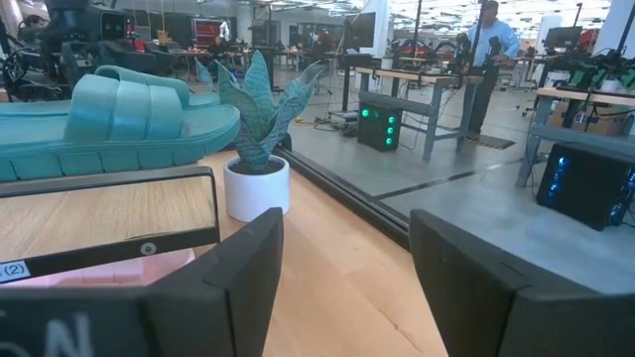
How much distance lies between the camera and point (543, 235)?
2026mm

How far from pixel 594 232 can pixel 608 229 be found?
0.136m

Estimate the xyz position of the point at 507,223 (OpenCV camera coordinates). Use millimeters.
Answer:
(1293, 312, 2163)

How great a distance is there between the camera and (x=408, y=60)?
3.530 m

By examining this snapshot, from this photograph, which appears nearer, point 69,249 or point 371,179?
point 69,249

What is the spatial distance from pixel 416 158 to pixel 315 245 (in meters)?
3.157

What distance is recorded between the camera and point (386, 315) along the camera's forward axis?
307 mm

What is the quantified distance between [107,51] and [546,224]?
2.564 meters

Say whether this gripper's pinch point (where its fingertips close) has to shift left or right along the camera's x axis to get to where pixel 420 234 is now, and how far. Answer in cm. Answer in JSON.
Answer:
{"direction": "right", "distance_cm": 2.1}

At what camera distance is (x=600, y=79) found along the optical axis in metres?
2.357

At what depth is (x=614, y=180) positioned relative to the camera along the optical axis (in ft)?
6.728

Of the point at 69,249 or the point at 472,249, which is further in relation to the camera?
the point at 69,249

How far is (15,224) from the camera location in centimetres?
14.7

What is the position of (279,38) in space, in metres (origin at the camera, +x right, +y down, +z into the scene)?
(-0.518, -1.940, 4.459)

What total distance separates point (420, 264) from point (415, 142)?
146.04 inches

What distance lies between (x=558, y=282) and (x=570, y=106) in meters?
3.025

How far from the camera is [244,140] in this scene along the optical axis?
1.439 ft

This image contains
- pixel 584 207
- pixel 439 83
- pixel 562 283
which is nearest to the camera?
pixel 562 283

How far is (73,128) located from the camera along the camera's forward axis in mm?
225

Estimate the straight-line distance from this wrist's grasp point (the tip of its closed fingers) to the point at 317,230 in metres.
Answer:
0.341

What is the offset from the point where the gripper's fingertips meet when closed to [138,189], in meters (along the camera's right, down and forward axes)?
(-0.101, -0.012, 0.052)

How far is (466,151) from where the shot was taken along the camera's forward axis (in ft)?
11.833

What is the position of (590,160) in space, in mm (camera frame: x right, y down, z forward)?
(1860, -118, 2156)

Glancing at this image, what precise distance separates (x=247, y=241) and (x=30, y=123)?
28.1cm

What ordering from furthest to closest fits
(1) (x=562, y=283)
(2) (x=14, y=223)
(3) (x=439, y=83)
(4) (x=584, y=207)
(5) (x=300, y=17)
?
(5) (x=300, y=17) > (3) (x=439, y=83) > (4) (x=584, y=207) > (2) (x=14, y=223) > (1) (x=562, y=283)

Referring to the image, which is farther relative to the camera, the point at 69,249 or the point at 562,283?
the point at 69,249

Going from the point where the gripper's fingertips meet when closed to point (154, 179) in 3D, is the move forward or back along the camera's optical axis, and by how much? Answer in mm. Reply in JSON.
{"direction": "forward", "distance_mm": 50}
